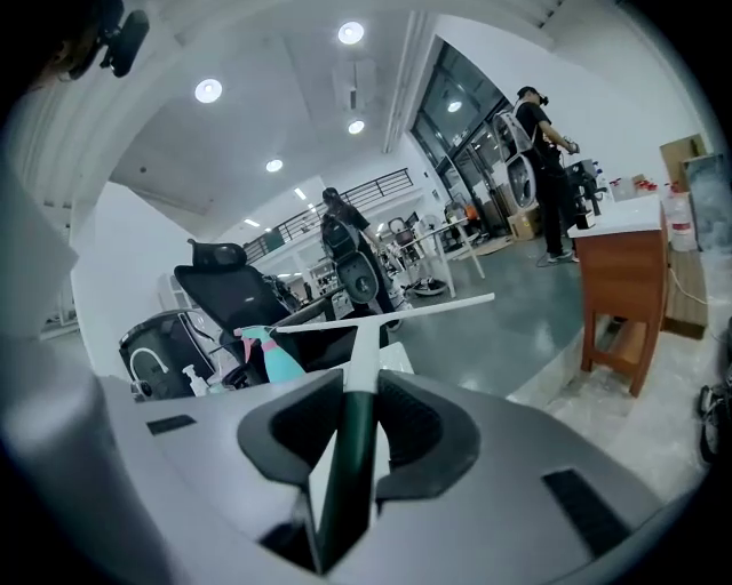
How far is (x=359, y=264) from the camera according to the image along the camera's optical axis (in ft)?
4.569

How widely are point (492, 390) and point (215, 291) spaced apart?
1218mm

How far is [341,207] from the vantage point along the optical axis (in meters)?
1.475

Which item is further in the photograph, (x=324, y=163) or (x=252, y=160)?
(x=324, y=163)

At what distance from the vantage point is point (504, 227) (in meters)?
3.284

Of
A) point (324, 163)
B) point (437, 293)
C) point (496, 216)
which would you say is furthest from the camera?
point (324, 163)

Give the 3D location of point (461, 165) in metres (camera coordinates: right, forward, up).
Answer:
(2.493, 3.502, 3.131)

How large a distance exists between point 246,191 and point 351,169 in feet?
12.238

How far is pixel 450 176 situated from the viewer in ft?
13.532

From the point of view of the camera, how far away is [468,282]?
6.231ft

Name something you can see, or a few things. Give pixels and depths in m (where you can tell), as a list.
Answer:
- blade (383,314)
- handle (352,440): 0.078 m

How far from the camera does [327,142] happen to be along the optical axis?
441.9 cm

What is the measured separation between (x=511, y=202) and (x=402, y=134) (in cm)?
403.7

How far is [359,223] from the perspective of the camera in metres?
1.538

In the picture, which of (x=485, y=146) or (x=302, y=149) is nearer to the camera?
(x=485, y=146)

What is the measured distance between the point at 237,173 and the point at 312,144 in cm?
245.3

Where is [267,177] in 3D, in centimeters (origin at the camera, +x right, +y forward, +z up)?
(-315.8, 465.6, 361.1)

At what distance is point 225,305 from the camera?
0.575 metres
